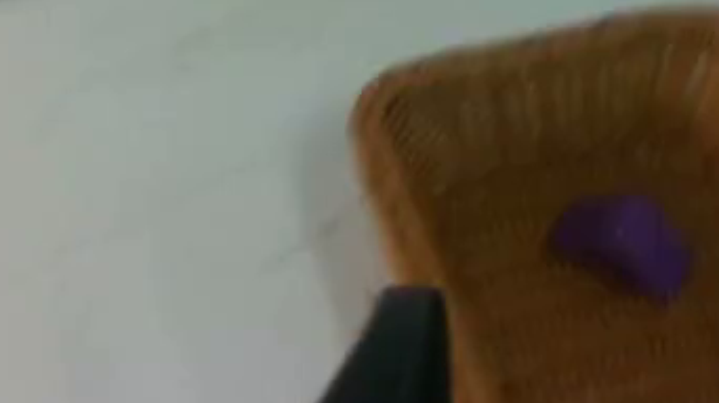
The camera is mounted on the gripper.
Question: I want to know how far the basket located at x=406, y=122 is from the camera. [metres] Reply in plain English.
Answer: Measured from the camera, the basket located at x=406, y=122 is 0.571 m away.

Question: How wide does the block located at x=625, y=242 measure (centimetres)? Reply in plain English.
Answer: To fit around the block located at x=625, y=242, the fingers should spread 3.8 cm.

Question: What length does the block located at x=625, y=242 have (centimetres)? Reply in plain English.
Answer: The overall length of the block located at x=625, y=242 works out to 5.7 cm.

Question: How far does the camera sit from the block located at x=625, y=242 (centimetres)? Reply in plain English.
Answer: The camera sees the block located at x=625, y=242 at a depth of 54.9 cm.

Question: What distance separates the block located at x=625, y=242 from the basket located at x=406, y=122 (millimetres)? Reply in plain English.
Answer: Measured in 3D, the distance from the block located at x=625, y=242 to the basket located at x=406, y=122 is 108 mm.

